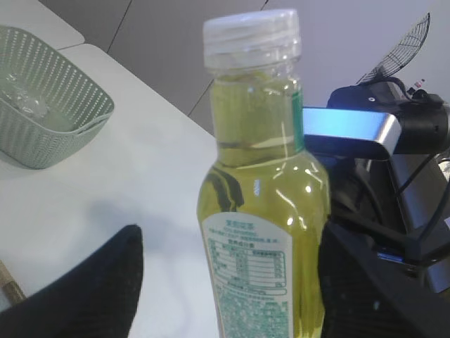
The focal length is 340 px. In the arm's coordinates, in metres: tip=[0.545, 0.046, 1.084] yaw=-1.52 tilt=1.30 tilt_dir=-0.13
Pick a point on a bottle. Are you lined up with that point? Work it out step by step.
Bottle: at (264, 211)
Going straight down, the gripper lands: below the picture
Error right in the picture ~ 0.006 m
Error up in the picture ~ 0.011 m
Picture right, in the arm's axes = (cos(yaw), sin(yaw)) = (cos(-1.52), sin(-1.52)) = (0.051, -0.999)
Picture up, in the arm's axes = (-sin(yaw), cos(yaw)) = (0.999, 0.051)
Move = error right * picture right + error up * picture up = 0.006 * (0.051, -0.999) + 0.011 * (0.999, 0.051) = (0.011, -0.005) m
Goal = tip + move = (0.545, 0.046) + (0.011, -0.005) = (0.556, 0.041) m
Distance to move = sqrt(0.011**2 + (-0.005)**2) = 0.012 m
Lined up (within 0.02 m)? 0.012 < 0.02, so yes
